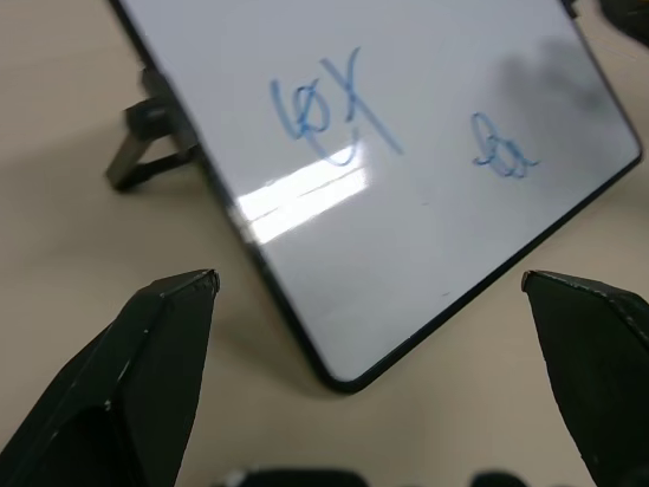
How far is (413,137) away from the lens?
220 mm

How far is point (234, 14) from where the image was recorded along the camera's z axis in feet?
0.637

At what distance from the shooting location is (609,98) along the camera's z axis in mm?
305

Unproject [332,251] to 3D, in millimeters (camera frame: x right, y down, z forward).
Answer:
(3, 3, 187)

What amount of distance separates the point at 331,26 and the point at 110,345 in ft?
0.623

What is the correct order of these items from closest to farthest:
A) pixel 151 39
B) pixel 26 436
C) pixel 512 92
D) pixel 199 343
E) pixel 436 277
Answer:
pixel 26 436 < pixel 199 343 < pixel 151 39 < pixel 436 277 < pixel 512 92

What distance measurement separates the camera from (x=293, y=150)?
191 millimetres

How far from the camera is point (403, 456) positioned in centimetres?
16.4

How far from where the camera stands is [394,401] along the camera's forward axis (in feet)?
0.586

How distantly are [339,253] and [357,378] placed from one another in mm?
49

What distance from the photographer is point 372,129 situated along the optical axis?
211 mm

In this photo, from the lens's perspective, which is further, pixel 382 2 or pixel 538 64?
pixel 538 64

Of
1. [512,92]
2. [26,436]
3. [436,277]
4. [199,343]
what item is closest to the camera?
[26,436]

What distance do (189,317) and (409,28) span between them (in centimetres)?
20.6

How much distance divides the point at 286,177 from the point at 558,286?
0.118m

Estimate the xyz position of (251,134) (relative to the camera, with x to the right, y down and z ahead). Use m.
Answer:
(-0.029, -0.043, 0.185)

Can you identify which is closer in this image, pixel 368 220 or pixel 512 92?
pixel 368 220

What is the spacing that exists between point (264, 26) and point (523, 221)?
15.7 cm

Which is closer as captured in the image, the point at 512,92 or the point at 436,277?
the point at 436,277

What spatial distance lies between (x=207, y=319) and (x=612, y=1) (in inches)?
9.45

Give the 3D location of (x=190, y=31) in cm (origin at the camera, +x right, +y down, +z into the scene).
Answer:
(-5.2, -8.3, 18.4)

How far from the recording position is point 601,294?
0.252ft

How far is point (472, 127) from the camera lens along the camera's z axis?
24.0 centimetres
